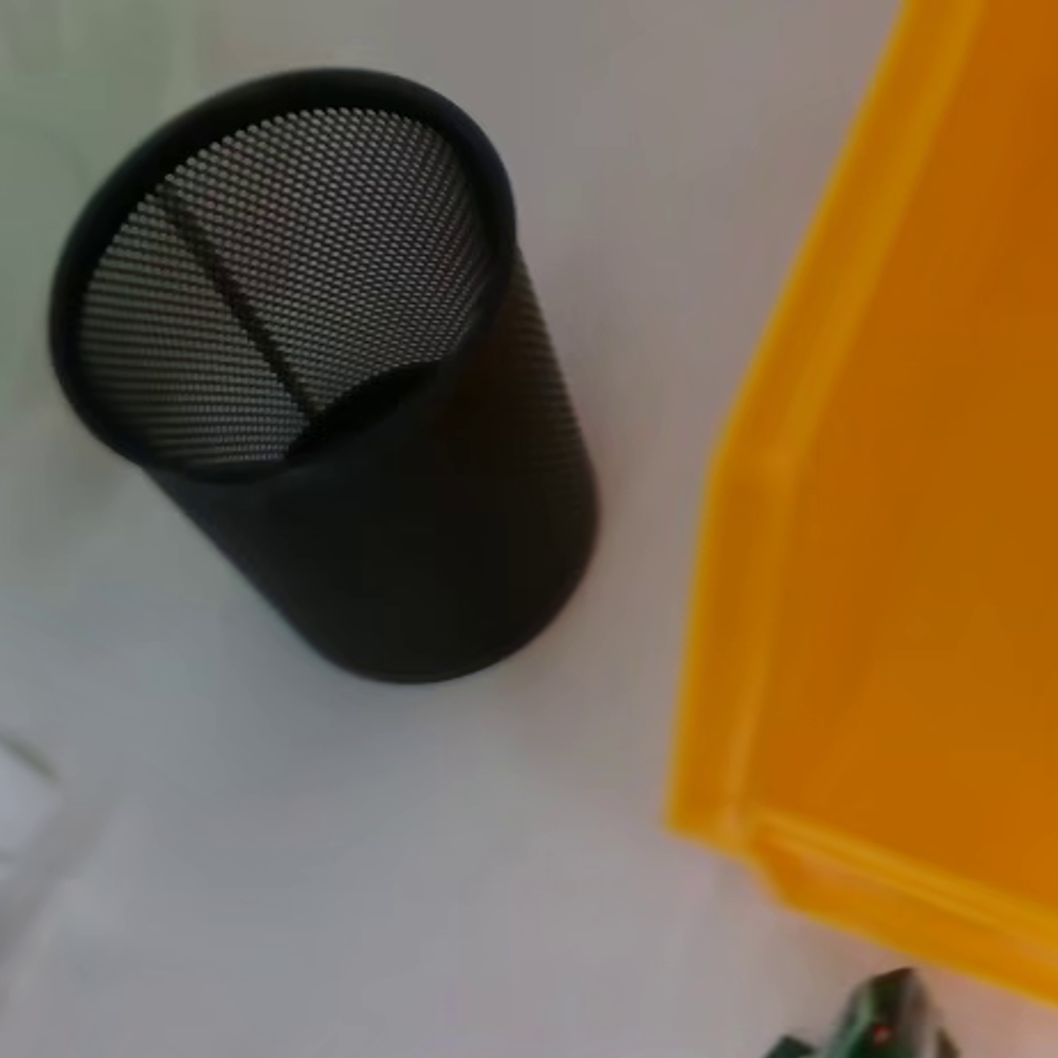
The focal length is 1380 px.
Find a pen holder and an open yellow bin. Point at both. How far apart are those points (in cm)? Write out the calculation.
Pen holder: at (369, 438), depth ≈ 21.6 cm
Open yellow bin: at (985, 459), depth ≈ 29.3 cm
Gap across the image ≈ 12.5 cm
Depth gap = 29.3 - 21.6 = 7.7 cm
Distance = √(gap across the image² + depth gap²) = √(12.5² + 7.7²) = 14.7 cm
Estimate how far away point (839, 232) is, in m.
0.191
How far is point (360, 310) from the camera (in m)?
0.298
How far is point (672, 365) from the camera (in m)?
0.324
